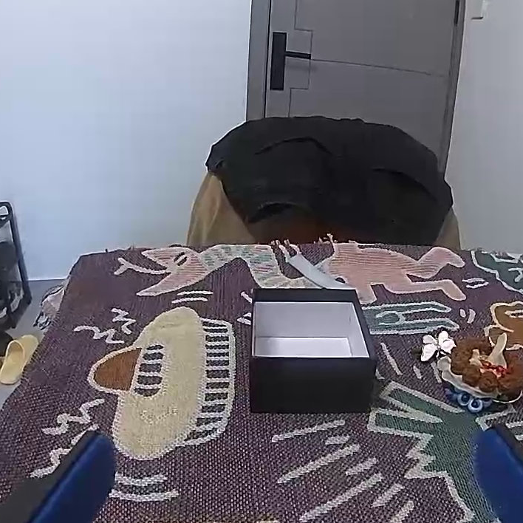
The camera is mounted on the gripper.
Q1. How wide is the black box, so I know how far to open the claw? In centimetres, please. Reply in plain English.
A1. Something like 10.4 cm.

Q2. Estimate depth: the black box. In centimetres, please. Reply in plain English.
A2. Maybe 39.9 cm.

